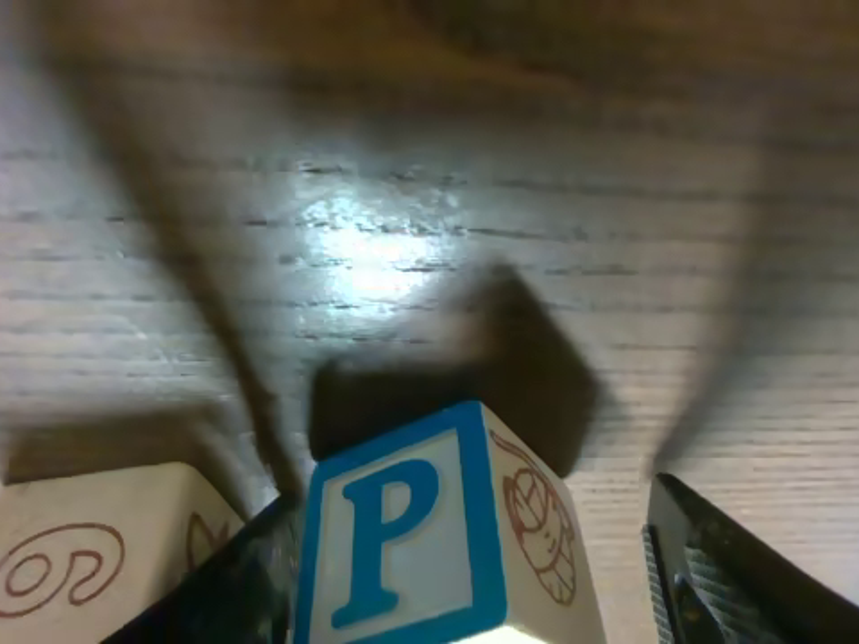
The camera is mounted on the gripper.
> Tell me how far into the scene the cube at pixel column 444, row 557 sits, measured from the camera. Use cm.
Maybe 6.5 centimetres.
